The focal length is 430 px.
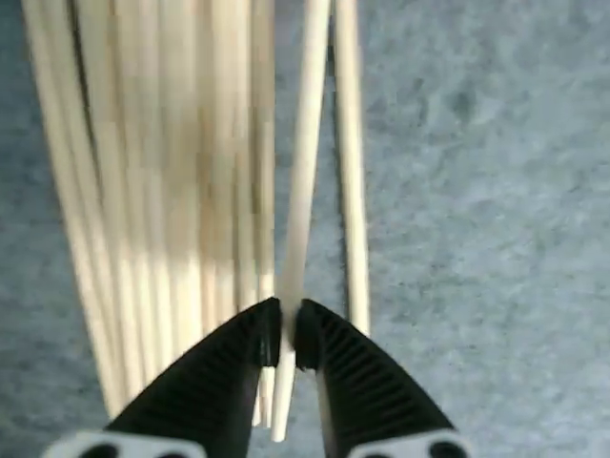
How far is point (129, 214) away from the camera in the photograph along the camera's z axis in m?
0.14

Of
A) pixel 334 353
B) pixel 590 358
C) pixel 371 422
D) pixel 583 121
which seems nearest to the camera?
pixel 371 422

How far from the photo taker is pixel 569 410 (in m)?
0.16

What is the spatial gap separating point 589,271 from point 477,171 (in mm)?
52

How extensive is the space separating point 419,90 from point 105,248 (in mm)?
111

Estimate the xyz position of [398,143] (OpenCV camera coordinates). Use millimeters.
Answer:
(24, -25, 127)

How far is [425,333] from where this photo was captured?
5.96 inches

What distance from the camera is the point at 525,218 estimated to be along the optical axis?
134 millimetres

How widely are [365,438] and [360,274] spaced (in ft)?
0.22

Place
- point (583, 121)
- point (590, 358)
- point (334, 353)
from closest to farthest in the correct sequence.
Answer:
point (334, 353), point (583, 121), point (590, 358)

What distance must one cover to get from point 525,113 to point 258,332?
96 mm

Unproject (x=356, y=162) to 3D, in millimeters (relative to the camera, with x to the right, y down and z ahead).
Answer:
(12, -20, 129)

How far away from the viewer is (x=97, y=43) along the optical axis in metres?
0.12

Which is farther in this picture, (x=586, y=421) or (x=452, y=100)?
(x=586, y=421)

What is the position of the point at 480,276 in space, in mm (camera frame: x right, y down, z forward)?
(54, 15, 142)

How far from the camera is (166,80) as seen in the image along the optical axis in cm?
12.1

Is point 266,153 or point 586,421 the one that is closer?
point 266,153

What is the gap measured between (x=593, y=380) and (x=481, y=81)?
0.380 feet

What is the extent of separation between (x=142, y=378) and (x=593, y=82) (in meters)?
0.17

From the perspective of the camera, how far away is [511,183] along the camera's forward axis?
131 millimetres

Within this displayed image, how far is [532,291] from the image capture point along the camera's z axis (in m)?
0.14

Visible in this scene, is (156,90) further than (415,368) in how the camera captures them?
No

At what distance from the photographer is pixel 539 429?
0.543 feet
